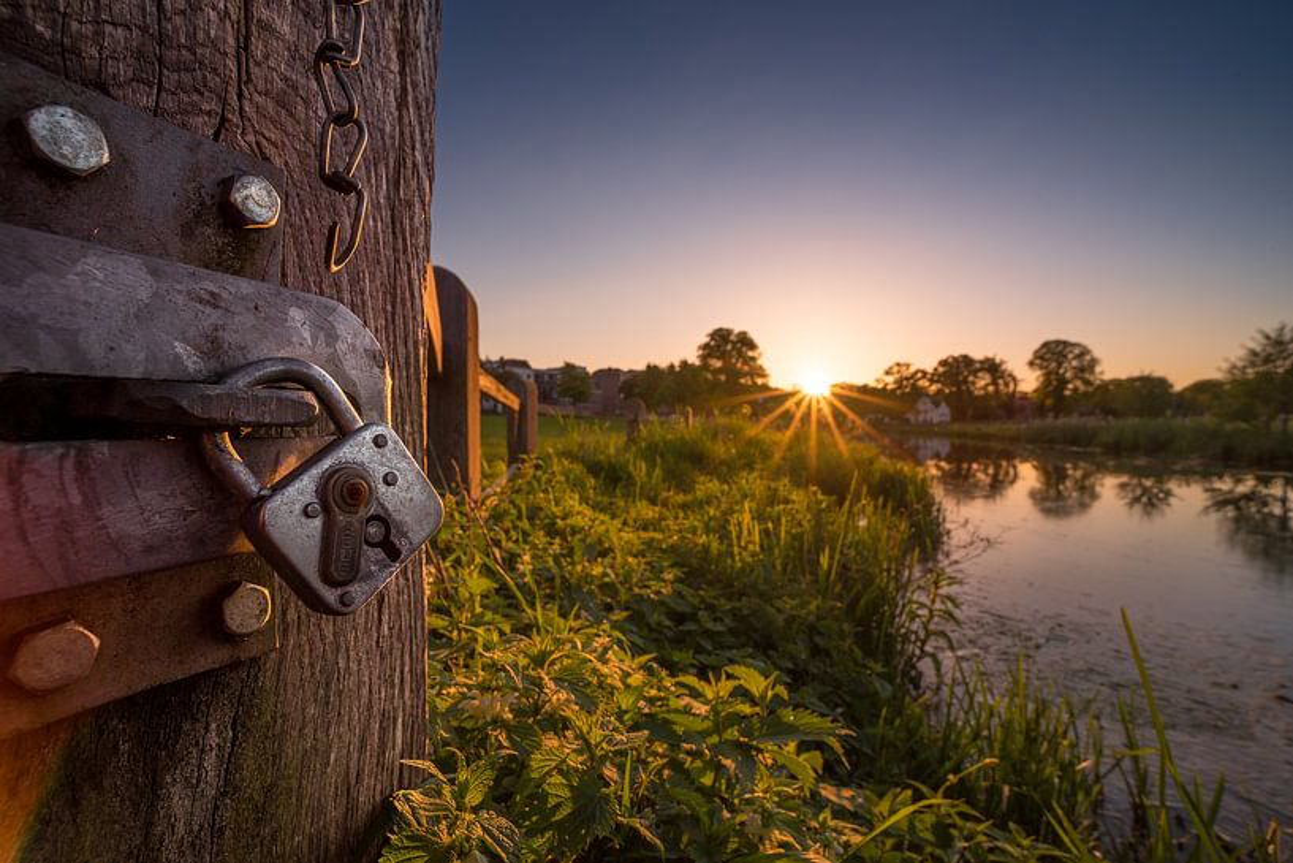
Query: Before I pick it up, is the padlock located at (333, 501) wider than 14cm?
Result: no
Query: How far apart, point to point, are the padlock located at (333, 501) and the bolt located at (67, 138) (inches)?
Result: around 5.7in
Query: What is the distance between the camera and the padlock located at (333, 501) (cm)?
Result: around 24.4cm
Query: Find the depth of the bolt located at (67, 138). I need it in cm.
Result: around 23.0cm
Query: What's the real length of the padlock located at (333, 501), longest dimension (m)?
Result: around 0.088m
